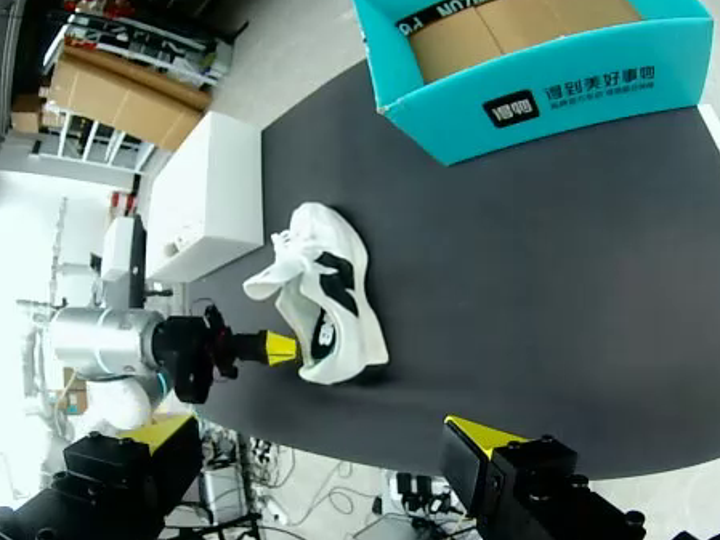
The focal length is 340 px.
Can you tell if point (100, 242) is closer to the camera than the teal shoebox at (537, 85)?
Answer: no
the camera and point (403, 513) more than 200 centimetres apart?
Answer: no
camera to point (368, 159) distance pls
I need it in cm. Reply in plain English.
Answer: Point (368, 159) appears at a camera distance of 53.6 centimetres.
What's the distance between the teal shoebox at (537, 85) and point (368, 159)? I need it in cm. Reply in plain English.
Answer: In the real scene, the teal shoebox at (537, 85) and point (368, 159) are separated by 31.3 centimetres, point to point.
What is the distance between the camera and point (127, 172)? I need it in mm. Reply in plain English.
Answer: The depth of point (127, 172) is 4387 millimetres.
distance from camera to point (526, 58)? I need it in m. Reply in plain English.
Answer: Seen from the camera, point (526, 58) lies at a depth of 0.237 metres.
